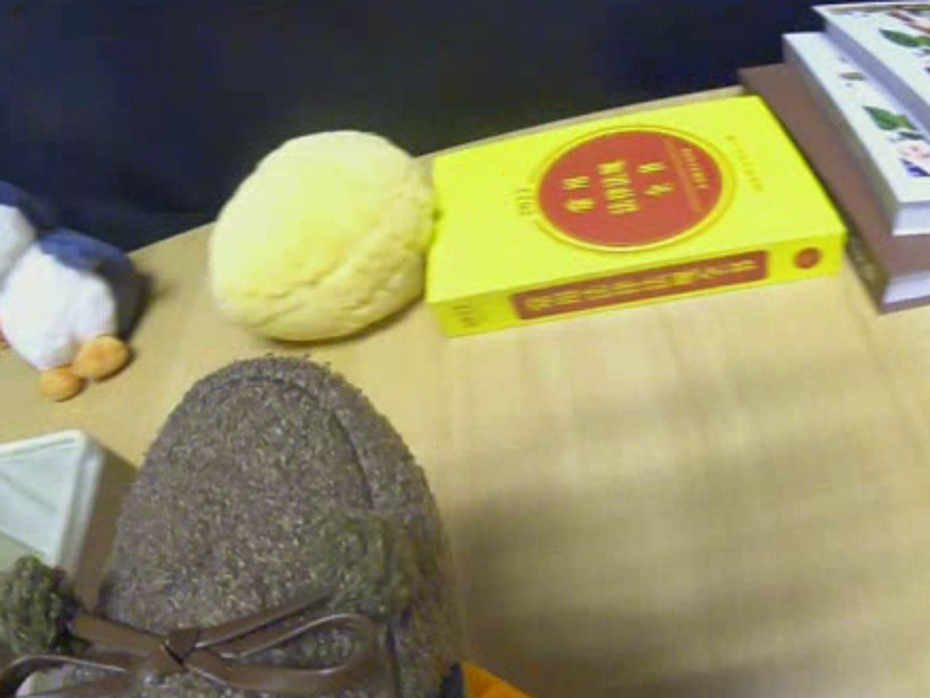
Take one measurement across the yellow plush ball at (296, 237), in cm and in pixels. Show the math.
Real size ~ 15.1 cm
Endpoints: (211, 237), (433, 237)
Size in pixels = 433 - 211 = 222 px
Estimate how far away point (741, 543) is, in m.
0.315
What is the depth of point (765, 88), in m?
0.462
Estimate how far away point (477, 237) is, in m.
0.463
